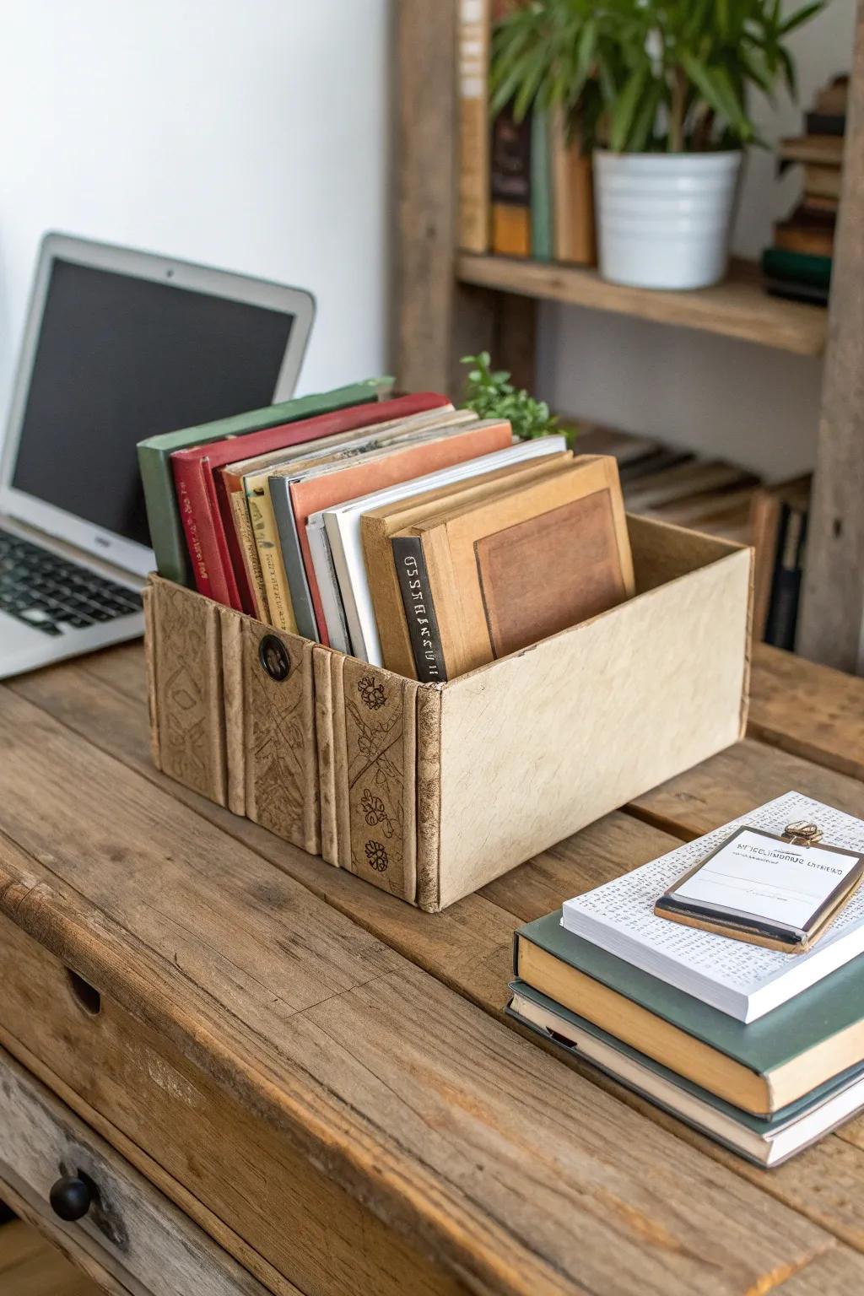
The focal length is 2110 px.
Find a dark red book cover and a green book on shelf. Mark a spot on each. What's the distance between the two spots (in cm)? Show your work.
Dark red book cover: pixel (259, 444), depth ≈ 139.8 cm
Green book on shelf: pixel (218, 430), depth ≈ 141.8 cm
Gap across the image ≈ 3.1 cm
Depth gap = 141.8 - 139.8 = 2.0 cm
Total distance = √(gap across the image² + depth gap²) = √(3.1² + 2.0²) = 3.7 cm
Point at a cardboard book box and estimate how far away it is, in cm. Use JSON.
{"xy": [456, 735], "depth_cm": 127.1}
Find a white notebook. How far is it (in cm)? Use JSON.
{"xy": [401, 490], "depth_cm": 133.6}
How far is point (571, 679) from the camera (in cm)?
133.2
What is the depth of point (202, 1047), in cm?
120.0
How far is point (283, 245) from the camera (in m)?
2.116
